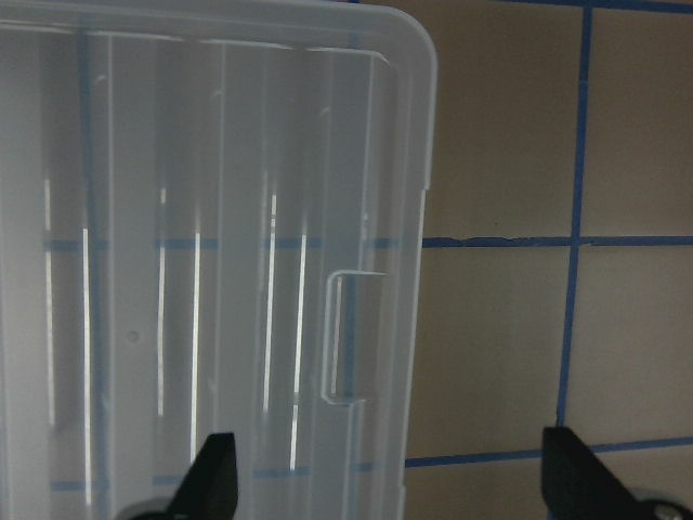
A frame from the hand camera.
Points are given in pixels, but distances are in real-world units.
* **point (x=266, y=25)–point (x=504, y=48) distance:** 22.6 cm
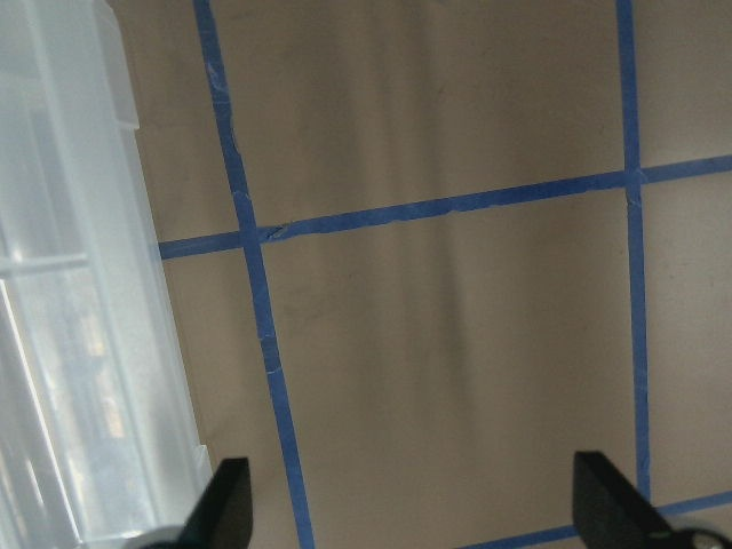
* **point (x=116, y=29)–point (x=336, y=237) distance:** 16.3 cm
